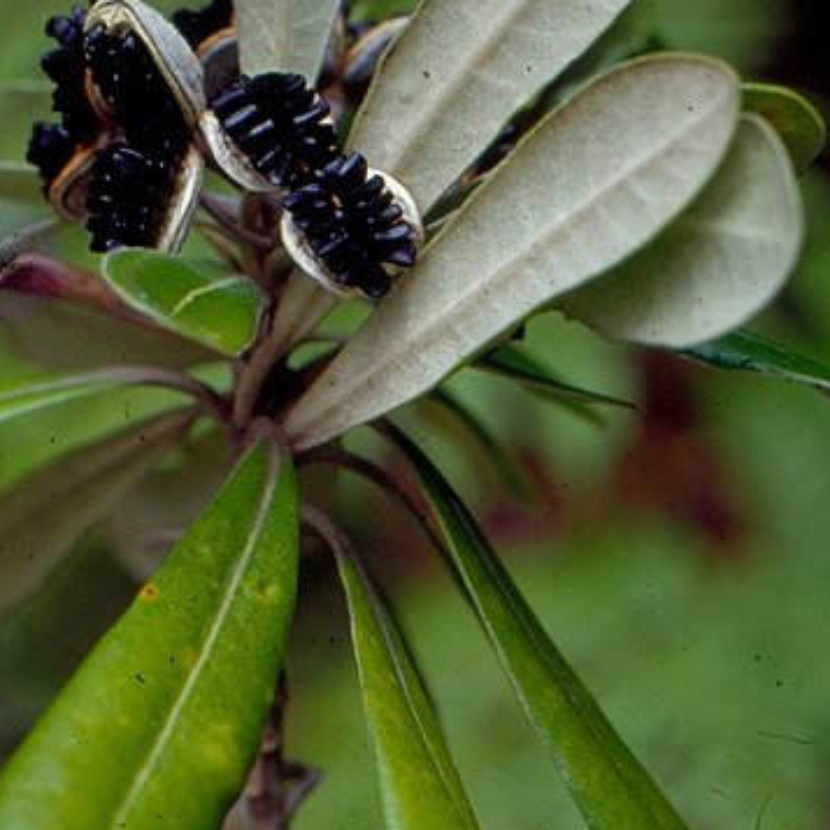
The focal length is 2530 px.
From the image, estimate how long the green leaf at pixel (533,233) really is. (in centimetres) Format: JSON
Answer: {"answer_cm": 6.6}
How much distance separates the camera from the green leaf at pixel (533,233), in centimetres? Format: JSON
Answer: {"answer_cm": 29.4}
